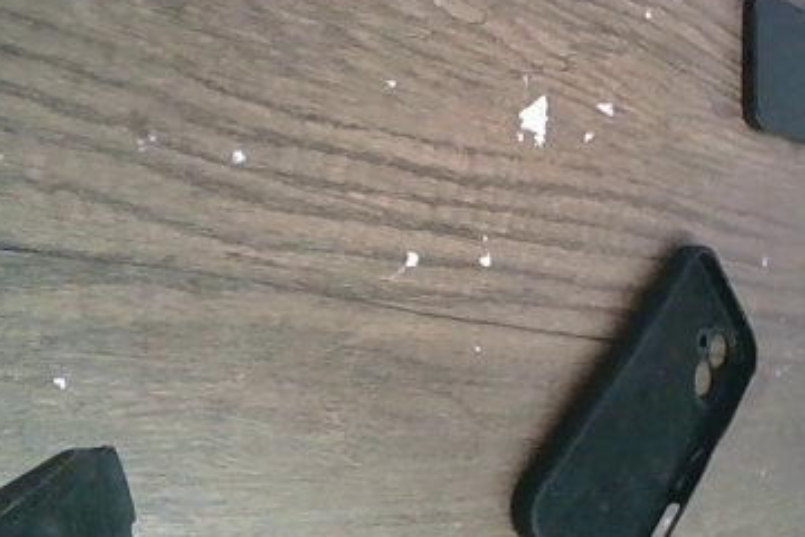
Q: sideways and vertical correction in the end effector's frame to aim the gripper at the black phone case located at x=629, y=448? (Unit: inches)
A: Move 2.1in right and 6.9in down.
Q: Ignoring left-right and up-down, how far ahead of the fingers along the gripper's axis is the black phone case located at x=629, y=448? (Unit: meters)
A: About 0.201m, forward only.
